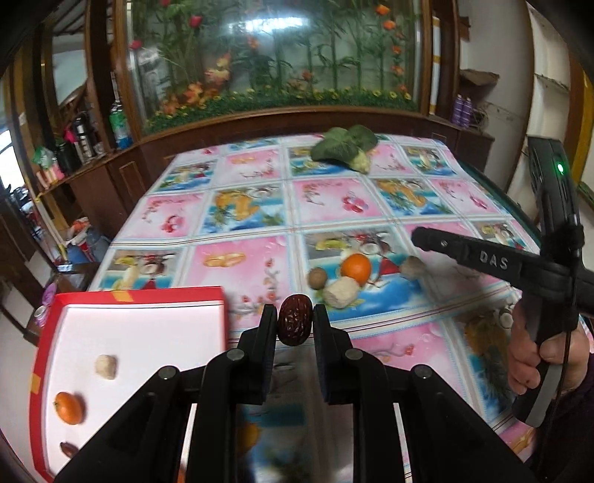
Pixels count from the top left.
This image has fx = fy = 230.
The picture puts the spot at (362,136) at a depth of 41.5 cm.
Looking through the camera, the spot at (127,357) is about 16.6 cm away.
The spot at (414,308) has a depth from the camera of 21.0 cm.
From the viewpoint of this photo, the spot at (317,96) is 107.3 cm away.
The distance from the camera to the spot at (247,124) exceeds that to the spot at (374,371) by 101.3 cm.
